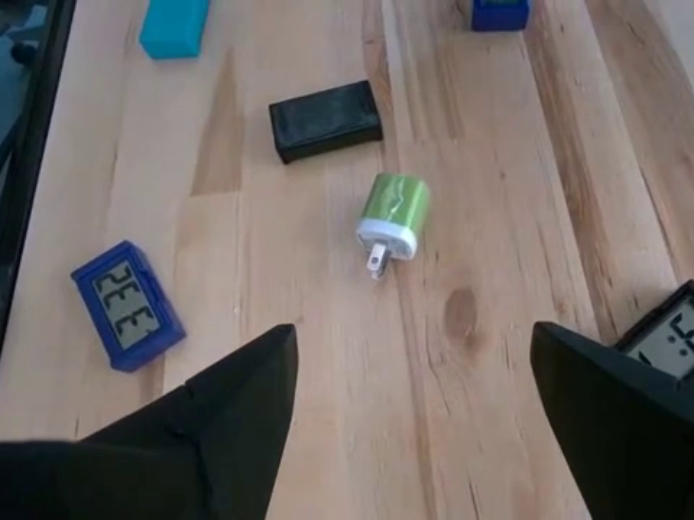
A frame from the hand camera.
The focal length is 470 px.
* **end effector to the black clock at x=683, y=335 axial:** 0.09 meters
* **the green-and-white charger at x=392, y=214 along-axis offset from the jaw tips:** 0.13 meters
* **wrist cam up-down from the gripper axis to the black block at x=324, y=119:** 0.04 meters up
